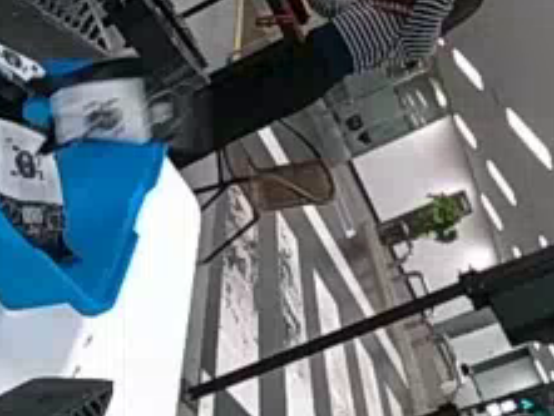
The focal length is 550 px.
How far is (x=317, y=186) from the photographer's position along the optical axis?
255.7 centimetres

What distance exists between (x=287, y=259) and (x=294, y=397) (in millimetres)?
1311

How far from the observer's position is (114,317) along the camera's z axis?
0.55 metres

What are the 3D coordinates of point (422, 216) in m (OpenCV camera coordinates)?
(1.628, 0.098, 5.987)

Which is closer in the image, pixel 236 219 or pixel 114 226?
pixel 114 226

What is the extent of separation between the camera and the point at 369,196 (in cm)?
613.7

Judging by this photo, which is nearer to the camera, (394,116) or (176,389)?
(176,389)

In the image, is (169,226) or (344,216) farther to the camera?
(344,216)

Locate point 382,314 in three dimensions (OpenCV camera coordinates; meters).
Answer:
(0.373, 0.376, 1.895)

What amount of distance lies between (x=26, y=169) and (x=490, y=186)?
6.02m

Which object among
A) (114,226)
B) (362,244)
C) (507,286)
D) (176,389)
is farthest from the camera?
(362,244)

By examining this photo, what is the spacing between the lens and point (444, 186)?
5.97 m

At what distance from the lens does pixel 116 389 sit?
1.636 feet

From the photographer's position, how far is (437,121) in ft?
19.95

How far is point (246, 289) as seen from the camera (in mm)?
3138

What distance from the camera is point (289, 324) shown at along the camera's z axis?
11.732 feet

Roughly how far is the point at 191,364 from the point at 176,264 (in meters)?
1.60

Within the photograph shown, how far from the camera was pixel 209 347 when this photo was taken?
2406mm

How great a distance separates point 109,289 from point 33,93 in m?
0.18

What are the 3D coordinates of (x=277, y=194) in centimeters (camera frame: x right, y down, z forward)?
(0.5, -6.2, 250.0)

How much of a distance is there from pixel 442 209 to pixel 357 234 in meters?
0.99

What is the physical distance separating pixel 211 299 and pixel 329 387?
5.178 ft

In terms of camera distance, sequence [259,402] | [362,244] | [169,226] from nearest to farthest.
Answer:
[169,226] → [259,402] → [362,244]
